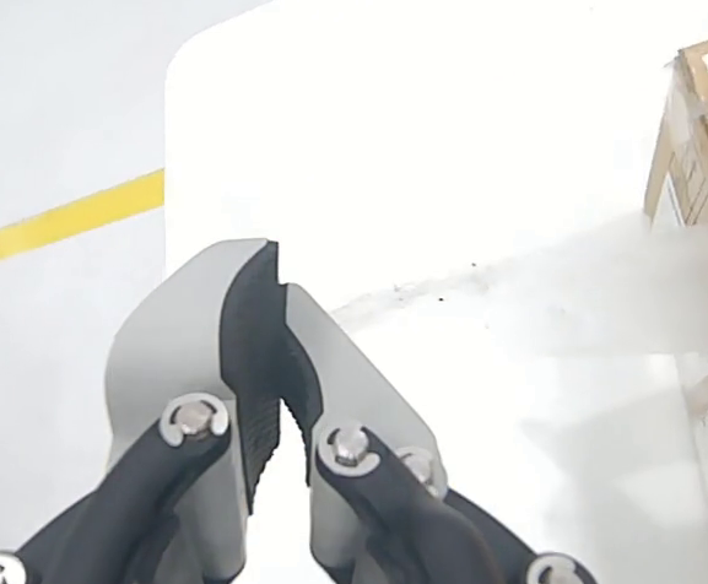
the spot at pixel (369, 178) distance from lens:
0.485m
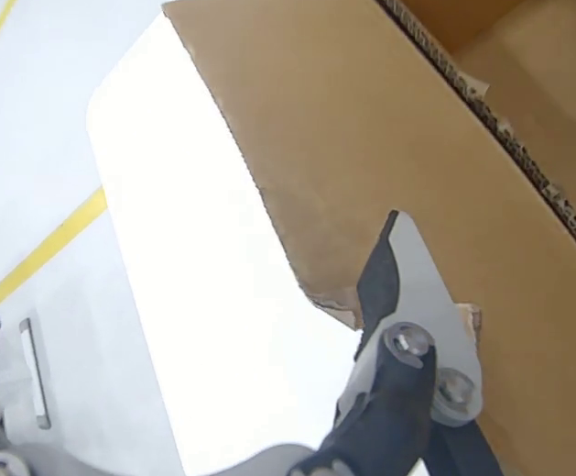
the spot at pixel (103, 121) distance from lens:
0.606m
